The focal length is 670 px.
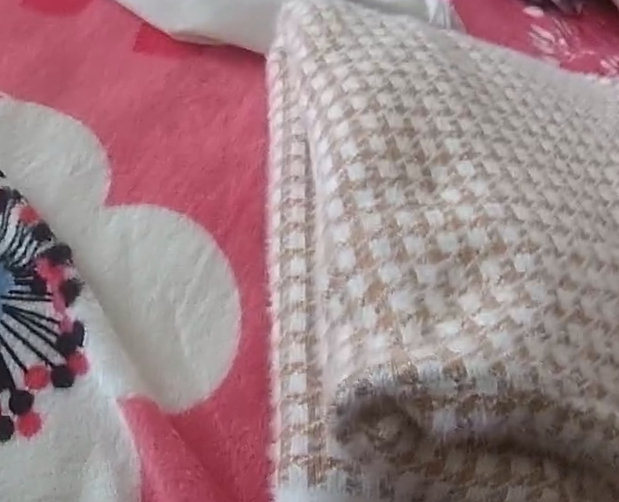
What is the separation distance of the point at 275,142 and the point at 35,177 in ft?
0.37

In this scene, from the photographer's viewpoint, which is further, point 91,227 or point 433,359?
point 91,227

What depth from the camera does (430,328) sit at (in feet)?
0.69

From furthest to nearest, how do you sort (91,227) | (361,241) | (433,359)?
1. (91,227)
2. (361,241)
3. (433,359)

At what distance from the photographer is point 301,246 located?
0.28 m

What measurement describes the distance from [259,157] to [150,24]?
12.8cm

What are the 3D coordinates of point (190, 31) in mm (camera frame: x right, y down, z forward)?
(-65, -131, 381)

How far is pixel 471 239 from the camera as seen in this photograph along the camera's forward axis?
23.4 cm

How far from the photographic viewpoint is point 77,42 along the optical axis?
369 millimetres

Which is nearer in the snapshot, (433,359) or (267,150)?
(433,359)

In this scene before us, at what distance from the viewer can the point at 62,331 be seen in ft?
0.83

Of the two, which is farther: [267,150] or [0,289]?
[267,150]

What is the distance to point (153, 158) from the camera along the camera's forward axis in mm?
324

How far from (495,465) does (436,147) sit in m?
0.13

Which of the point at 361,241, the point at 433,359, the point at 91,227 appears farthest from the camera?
the point at 91,227

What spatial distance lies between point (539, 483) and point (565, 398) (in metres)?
0.04

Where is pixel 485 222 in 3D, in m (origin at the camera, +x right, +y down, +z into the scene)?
(0.063, -0.012, 0.239)

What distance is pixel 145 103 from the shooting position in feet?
1.14

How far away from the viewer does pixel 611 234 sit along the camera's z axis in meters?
0.27

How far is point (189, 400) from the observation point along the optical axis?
25.2 centimetres

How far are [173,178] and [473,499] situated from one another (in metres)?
0.20

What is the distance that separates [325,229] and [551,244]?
3.29 inches

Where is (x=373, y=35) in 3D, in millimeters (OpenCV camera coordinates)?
(34, -107, 325)
